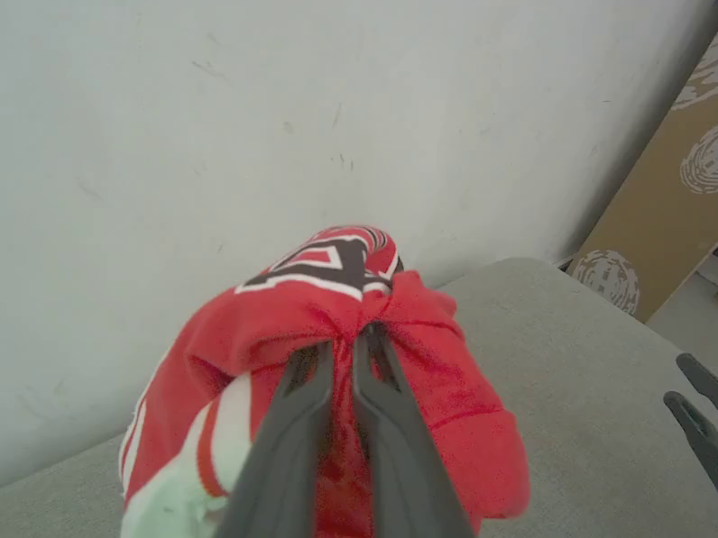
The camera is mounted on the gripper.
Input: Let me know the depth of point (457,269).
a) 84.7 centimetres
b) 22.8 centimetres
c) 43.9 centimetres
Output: a)
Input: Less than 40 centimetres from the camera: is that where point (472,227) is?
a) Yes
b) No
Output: b)
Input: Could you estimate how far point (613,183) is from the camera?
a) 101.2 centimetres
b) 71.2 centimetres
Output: a)
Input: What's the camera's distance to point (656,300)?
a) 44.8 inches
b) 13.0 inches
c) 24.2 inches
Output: a)
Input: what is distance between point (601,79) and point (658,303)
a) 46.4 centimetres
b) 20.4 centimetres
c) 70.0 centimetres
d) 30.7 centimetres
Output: c)
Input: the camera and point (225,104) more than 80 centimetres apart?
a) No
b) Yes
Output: a)
